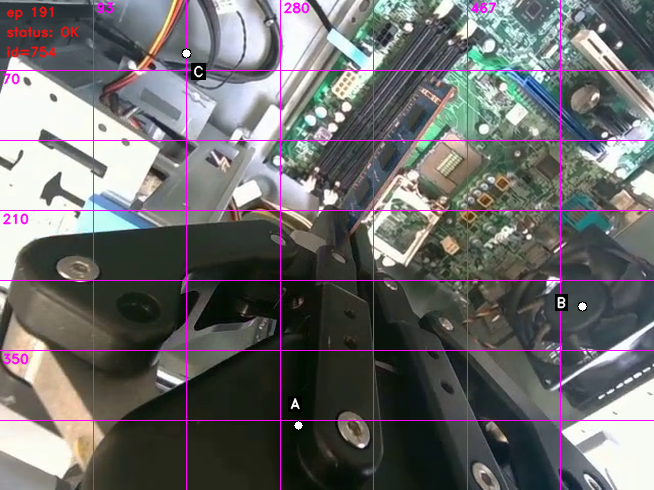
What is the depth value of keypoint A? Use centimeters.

6.6 cm.

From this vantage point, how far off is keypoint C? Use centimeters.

29.3 cm.

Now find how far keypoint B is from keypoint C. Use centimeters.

32.8 cm.

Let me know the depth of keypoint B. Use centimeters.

26.5 cm.

